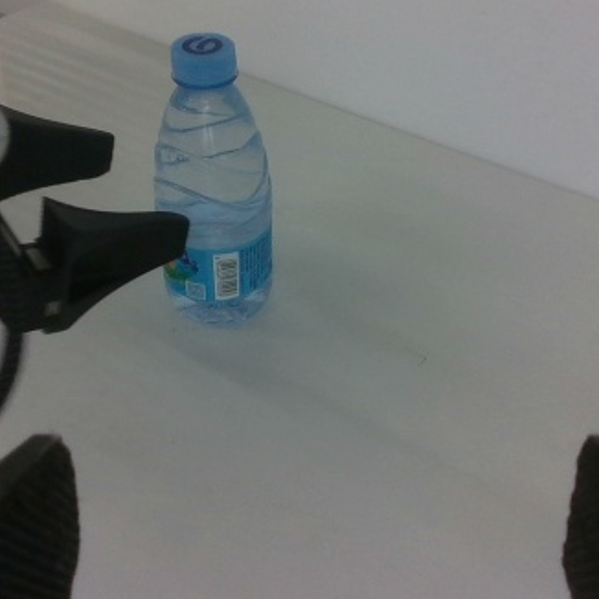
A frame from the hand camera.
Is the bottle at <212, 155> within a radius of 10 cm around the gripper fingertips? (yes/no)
no
